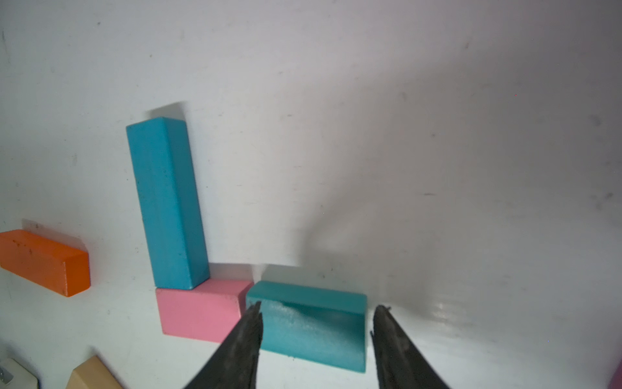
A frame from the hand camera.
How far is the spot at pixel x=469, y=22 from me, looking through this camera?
83 millimetres.
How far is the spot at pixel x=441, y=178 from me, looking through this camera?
92 millimetres.
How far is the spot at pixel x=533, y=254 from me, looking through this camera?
87 millimetres.
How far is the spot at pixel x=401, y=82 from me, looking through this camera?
91 millimetres.
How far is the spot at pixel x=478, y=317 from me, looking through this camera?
96 millimetres.
